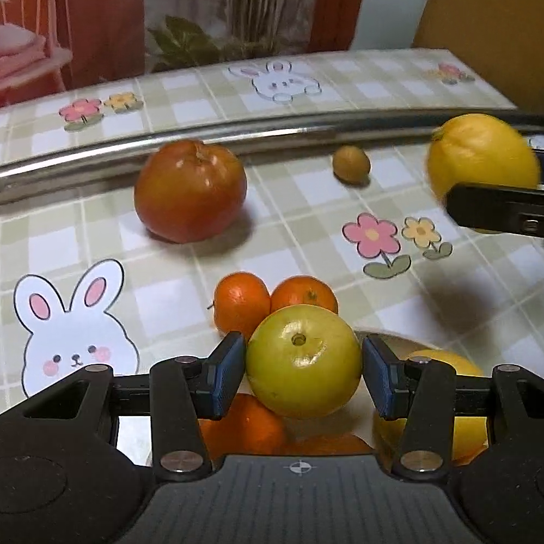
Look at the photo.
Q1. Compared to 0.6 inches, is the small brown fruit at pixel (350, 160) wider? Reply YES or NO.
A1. YES

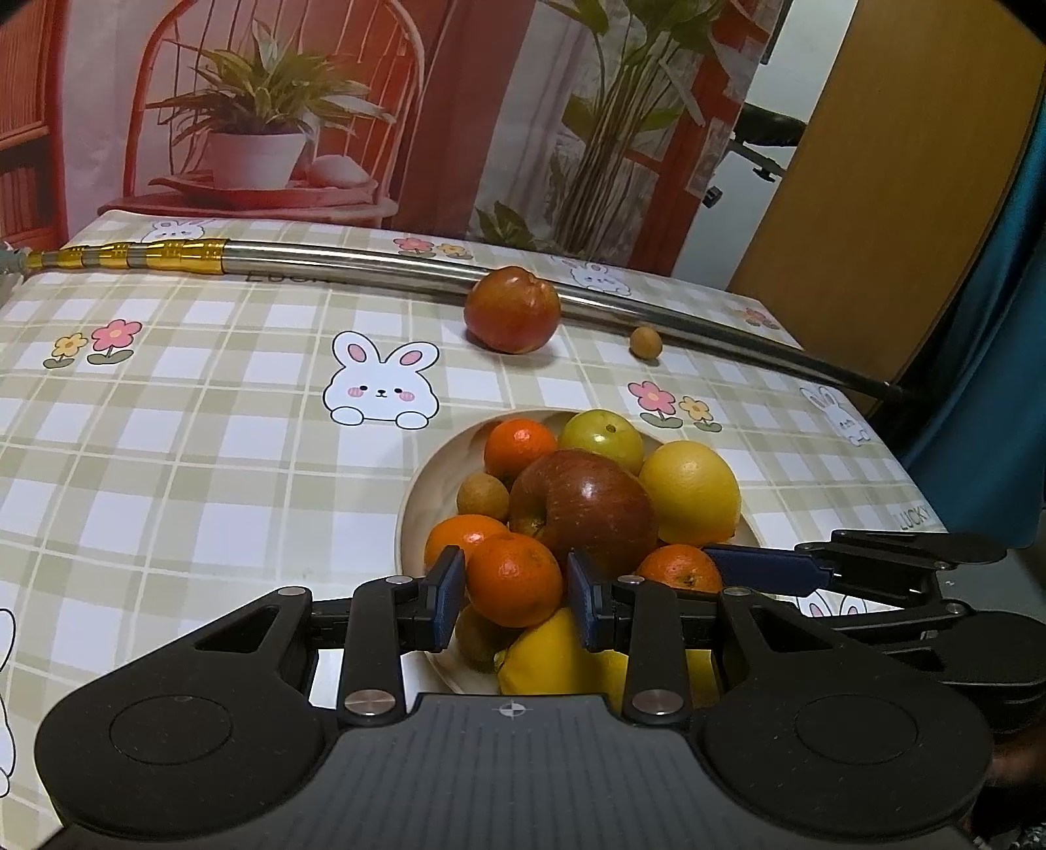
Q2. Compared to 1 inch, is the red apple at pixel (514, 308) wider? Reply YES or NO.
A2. YES

